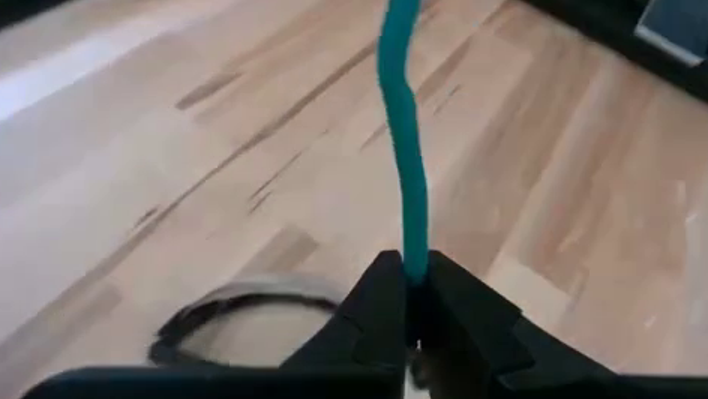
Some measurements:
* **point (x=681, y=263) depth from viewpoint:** 10.2 inches.
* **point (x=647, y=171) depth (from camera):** 11.6 inches.
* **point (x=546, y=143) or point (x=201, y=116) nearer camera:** Point (x=201, y=116).
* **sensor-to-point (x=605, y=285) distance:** 9.5 inches.
